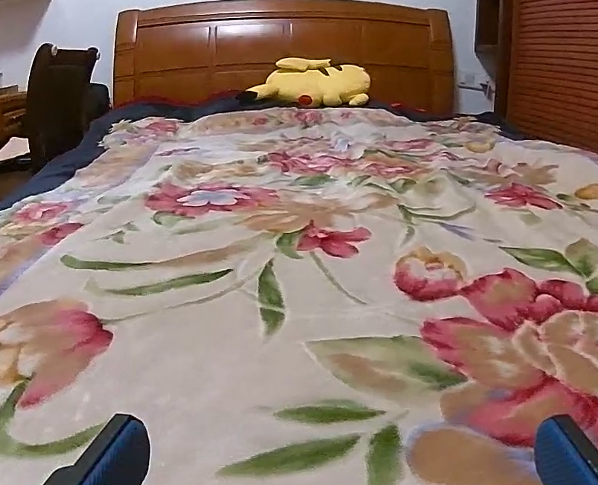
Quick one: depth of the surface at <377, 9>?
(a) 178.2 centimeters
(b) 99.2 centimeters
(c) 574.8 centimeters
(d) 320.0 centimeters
a
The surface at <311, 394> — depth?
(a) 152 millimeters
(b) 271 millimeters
b
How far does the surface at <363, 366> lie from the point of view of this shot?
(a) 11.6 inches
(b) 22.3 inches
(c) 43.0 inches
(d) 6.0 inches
a
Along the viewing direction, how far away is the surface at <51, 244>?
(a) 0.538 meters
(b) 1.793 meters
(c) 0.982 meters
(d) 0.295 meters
a
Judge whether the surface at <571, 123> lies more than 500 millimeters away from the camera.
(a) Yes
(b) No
a
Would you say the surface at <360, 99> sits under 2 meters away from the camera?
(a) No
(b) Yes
b
